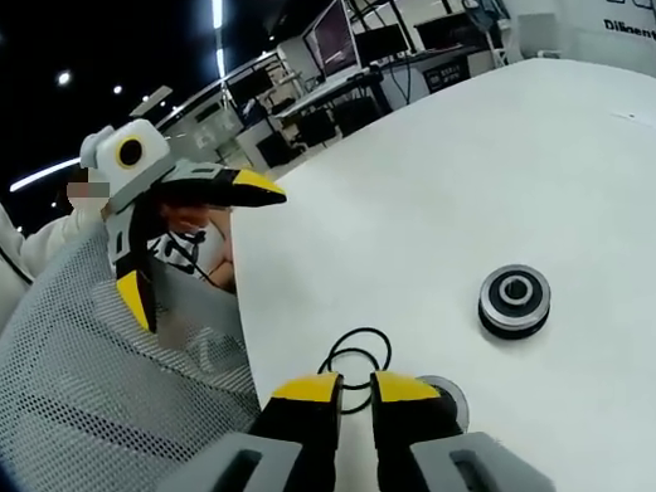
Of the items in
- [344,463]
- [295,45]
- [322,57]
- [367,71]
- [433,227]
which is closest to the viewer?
[344,463]

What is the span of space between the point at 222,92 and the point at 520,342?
5.614 m

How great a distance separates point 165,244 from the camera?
0.594m

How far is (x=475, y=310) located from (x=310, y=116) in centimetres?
363.3

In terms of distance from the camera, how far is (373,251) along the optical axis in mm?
228

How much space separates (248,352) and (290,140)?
12.997ft

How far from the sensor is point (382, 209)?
268 mm

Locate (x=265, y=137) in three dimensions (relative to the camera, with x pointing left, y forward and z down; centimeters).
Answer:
(94.6, 363.8, -159.0)

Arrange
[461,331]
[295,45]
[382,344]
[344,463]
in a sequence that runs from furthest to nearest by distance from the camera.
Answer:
[295,45]
[382,344]
[461,331]
[344,463]

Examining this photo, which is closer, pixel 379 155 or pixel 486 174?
pixel 486 174

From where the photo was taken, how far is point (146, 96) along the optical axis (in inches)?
135.38

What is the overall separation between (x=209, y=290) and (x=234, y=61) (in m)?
5.510

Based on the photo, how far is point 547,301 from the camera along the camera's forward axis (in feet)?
0.331

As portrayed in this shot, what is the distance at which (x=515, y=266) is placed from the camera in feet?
0.414

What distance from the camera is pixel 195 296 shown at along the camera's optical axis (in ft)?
0.824

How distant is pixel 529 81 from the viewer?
398 mm

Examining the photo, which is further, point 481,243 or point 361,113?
point 361,113

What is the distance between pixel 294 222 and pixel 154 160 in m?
0.192

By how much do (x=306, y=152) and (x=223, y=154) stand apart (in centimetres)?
205.6

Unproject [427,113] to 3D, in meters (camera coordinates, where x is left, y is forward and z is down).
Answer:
(-0.189, 0.447, -0.258)

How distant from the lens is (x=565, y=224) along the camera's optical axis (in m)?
0.139

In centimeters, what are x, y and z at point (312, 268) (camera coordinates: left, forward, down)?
(1.4, 25.0, 2.1)

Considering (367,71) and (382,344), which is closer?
(382,344)
